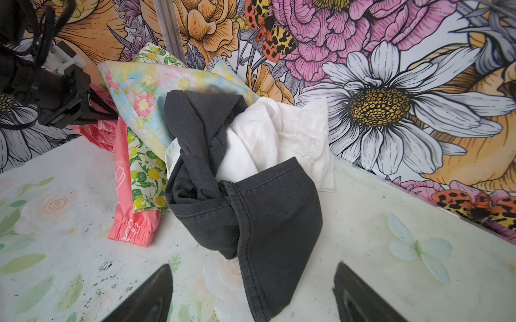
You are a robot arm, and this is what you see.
440 mm forward along the gripper axis — would that still leave it short of the cloth @ <123, 201>? (Y/N)
Answer: N
In image terms, is the cloth @ <123, 201> left of the end effector? (Y/N)
Answer: Y
